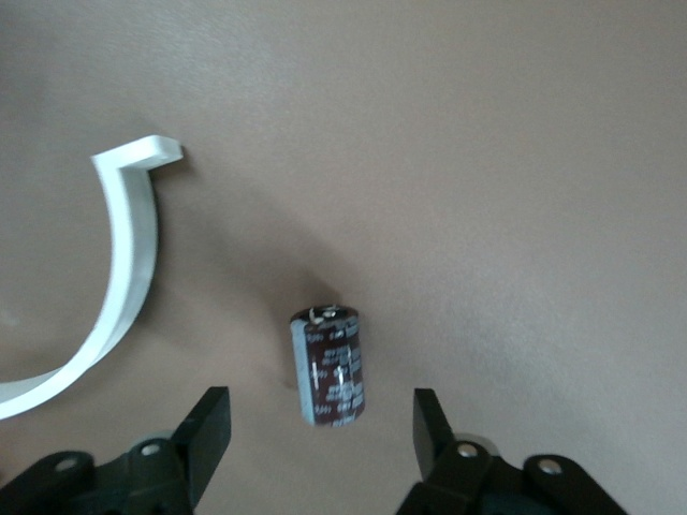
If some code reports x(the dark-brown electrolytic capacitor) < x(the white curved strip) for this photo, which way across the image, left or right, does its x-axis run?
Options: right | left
left
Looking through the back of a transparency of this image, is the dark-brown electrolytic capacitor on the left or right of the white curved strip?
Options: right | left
left
